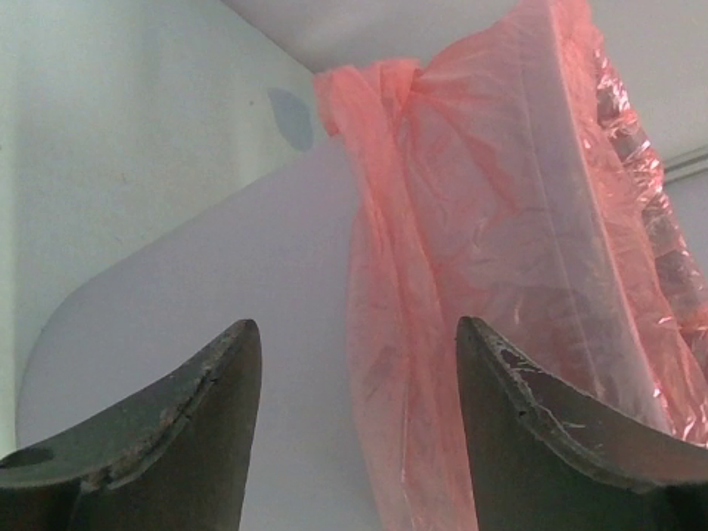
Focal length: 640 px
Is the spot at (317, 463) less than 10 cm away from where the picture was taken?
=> No
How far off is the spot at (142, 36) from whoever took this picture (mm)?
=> 437 mm
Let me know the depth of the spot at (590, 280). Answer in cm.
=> 14.1 cm
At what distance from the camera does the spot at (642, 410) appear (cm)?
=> 13.2 cm
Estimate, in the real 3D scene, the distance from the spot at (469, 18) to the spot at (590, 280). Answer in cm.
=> 52.3 cm
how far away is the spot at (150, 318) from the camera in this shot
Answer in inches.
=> 10.4 in
